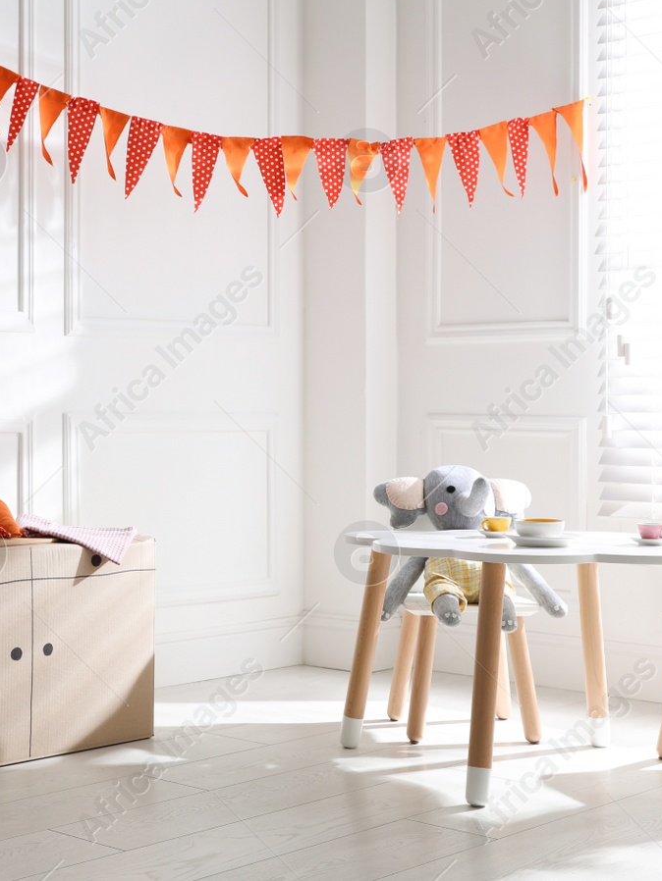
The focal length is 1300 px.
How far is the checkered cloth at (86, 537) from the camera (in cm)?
296.9
